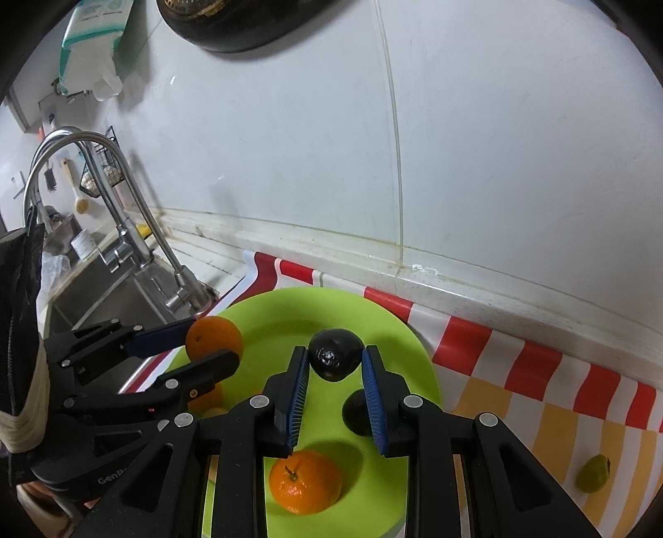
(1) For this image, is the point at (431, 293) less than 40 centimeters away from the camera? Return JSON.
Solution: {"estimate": true}
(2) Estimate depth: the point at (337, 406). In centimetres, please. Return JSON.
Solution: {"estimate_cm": 16.0}
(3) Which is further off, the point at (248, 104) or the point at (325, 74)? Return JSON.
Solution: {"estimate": "point at (248, 104)"}
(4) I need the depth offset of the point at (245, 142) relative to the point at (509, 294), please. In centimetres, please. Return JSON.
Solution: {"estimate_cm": 4.5}
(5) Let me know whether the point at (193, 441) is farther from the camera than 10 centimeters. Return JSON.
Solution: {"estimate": false}
